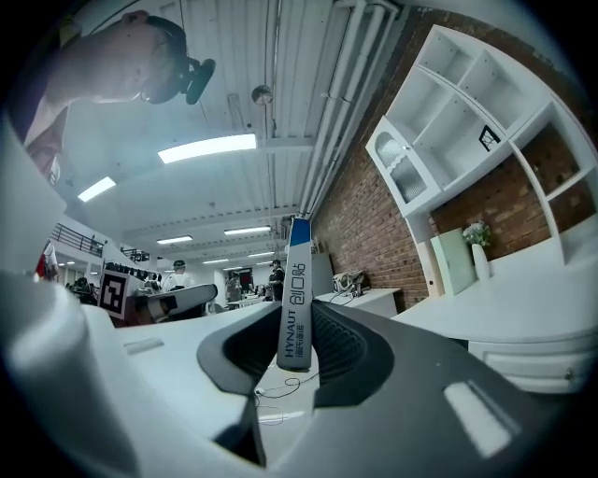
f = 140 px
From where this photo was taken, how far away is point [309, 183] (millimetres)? About 2266 mm.
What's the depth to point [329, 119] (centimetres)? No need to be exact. About 124 cm.
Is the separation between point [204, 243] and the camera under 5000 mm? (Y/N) Y.
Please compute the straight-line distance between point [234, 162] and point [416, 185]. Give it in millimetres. About 2362 mm.
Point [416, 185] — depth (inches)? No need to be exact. About 26 in.
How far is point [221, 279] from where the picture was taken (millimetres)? About 3925 mm.
